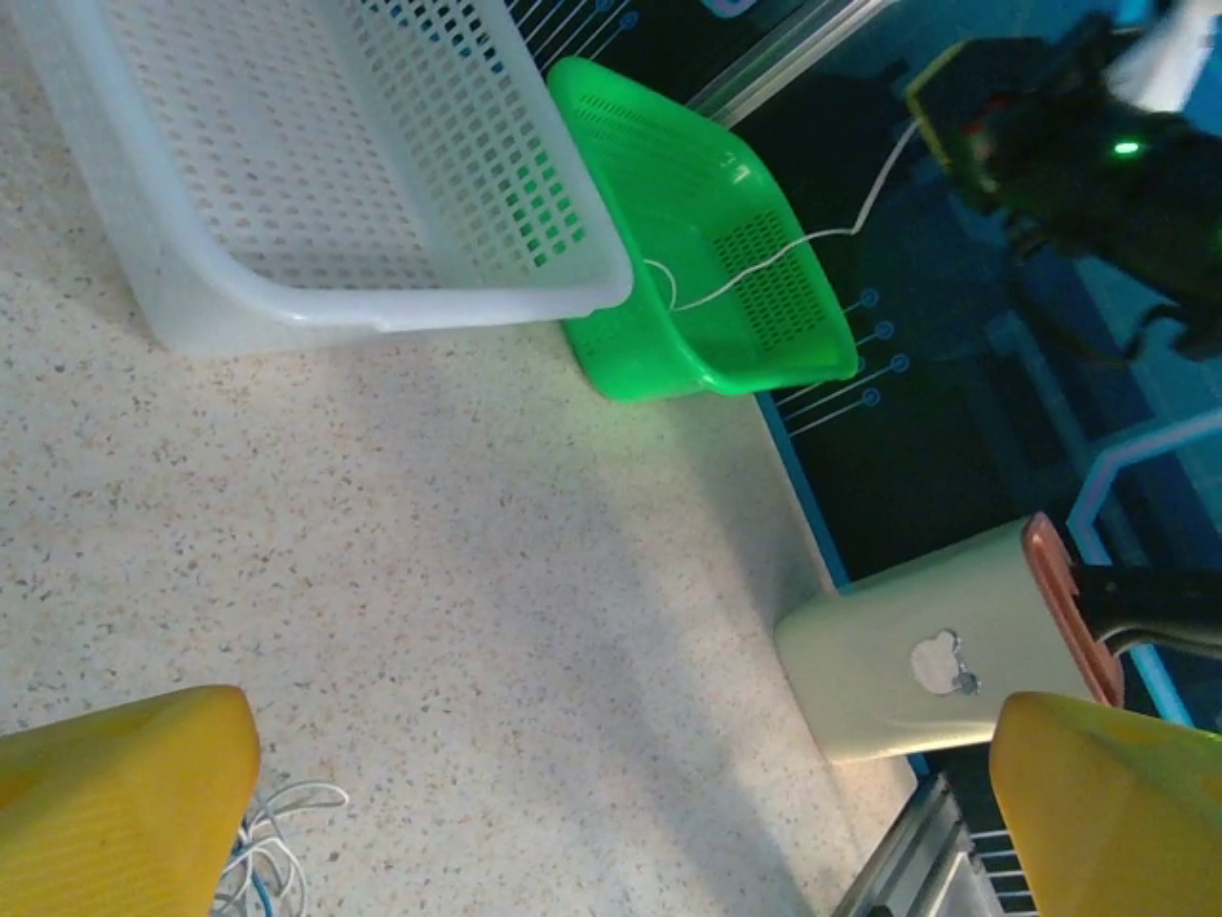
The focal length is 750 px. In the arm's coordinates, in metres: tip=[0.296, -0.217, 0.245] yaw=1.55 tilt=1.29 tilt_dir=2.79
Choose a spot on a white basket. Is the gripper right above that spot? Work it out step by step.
White basket: at (316, 172)
Spot straight below the gripper: (41, 899)
Error right in the picture ≈ -0.020 m, ignoring height (the point only appears right of the landing spot because of the viewpoint)
Error up in the picture ≈ 0.350 m
Picture right, in the arm's axes = (cos(yaw), sin(yaw)) = (cos(1.55), sin(1.55)) = (0.021, 1.000)
Picture up, in the arm's axes = (-sin(yaw), cos(yaw)) = (-1.000, 0.021)
Move = error right × picture right + error up × picture up = -0.020 × (0.021, 1.000) + 0.350 × (-1.000, 0.021) = (-0.350, -0.013) m
Target = tip + move = (0.296, -0.217) + (-0.350, -0.013) = (-0.054, -0.230) m
Length of the move = √((-0.350)² + (-0.013)²) = 0.350 m
Lined up (within 0.02 m)? 0.350 ≥ 0.02, so no
